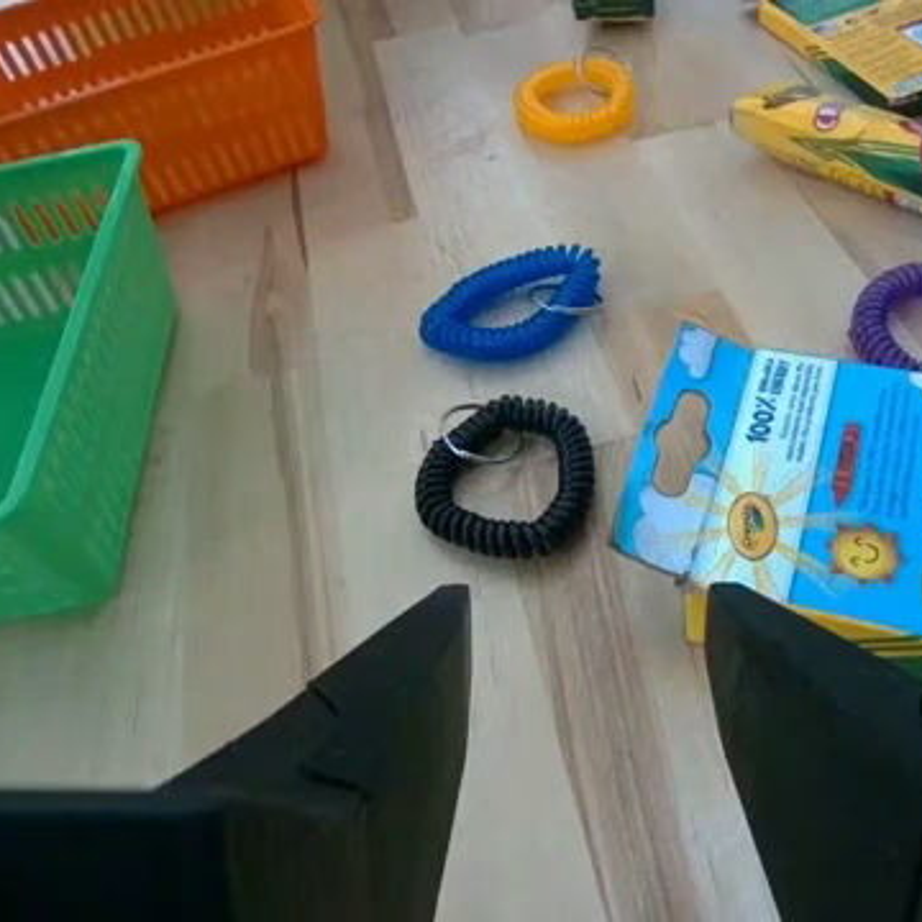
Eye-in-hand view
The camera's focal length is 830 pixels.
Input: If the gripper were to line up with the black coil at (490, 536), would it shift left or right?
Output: Hmm, left.
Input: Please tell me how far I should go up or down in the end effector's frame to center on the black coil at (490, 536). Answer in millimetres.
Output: Move the gripper 33 mm down.
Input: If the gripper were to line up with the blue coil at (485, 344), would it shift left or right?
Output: Hmm, left.
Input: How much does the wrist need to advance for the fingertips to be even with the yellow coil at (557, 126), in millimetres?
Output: 255 mm in the pointing direction.
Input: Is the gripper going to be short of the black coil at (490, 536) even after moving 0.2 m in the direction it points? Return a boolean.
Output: false
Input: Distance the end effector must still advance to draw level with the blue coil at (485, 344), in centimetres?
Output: That'd be 15.5 cm.
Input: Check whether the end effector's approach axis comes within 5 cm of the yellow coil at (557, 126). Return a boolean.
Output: false
